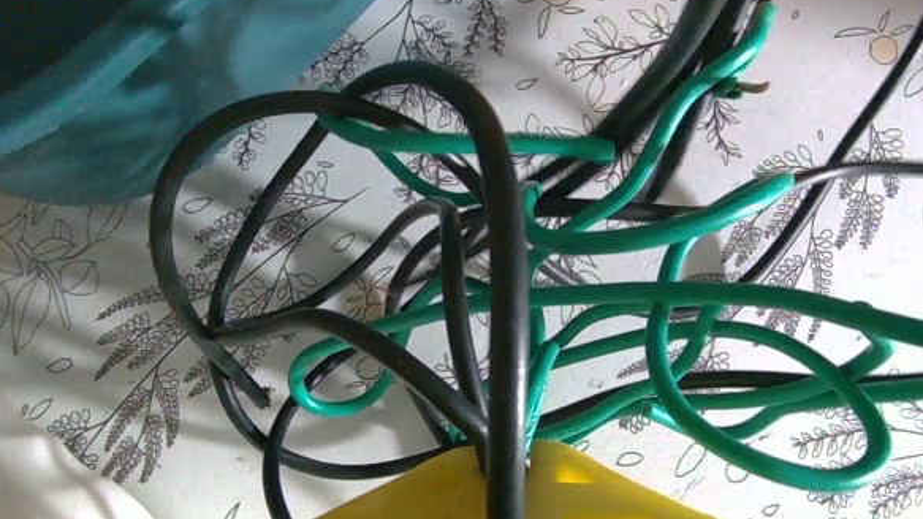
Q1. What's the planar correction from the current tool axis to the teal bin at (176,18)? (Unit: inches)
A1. 2.0 in left, 2.5 in up.

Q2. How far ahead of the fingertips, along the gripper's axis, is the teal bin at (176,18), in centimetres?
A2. 2.8 cm.

